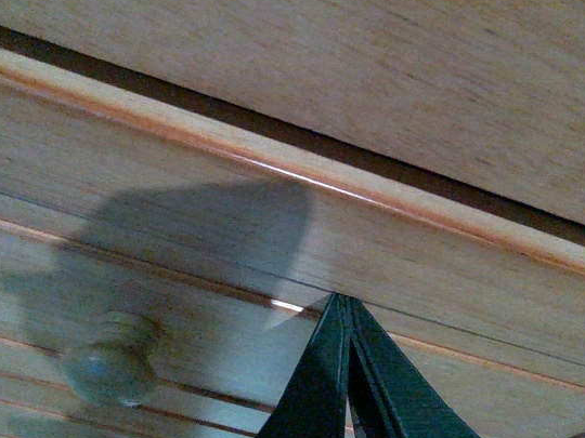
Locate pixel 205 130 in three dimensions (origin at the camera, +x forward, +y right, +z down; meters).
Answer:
(0.065, -0.013, -0.013)

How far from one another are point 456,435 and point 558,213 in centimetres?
4.0

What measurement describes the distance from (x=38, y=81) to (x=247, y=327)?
2.78 inches

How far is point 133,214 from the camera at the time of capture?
0.265ft

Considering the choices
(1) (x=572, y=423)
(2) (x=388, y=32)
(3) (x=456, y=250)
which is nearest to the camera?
(2) (x=388, y=32)

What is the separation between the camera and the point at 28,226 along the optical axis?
88 mm

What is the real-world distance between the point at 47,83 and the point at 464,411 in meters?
0.137

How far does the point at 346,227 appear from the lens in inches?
3.02

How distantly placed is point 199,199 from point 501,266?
0.184 ft

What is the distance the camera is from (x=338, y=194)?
71mm

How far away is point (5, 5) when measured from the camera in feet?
0.189

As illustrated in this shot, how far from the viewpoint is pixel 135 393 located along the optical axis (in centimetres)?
10.9

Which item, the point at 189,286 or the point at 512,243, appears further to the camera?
the point at 189,286

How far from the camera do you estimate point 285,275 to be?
9.1cm

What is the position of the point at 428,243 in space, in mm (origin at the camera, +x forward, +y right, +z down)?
(77, 25, 4)

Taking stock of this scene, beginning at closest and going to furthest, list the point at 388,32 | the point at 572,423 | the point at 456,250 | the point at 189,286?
1. the point at 388,32
2. the point at 456,250
3. the point at 189,286
4. the point at 572,423

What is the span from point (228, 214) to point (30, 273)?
5.5 centimetres

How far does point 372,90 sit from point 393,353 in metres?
0.045

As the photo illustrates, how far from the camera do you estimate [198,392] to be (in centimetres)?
14.5

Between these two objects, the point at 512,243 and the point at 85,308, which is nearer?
the point at 512,243

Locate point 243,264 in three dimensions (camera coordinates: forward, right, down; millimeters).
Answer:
(90, -10, 9)

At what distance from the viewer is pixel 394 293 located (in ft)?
0.297

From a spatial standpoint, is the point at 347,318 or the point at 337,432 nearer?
the point at 337,432
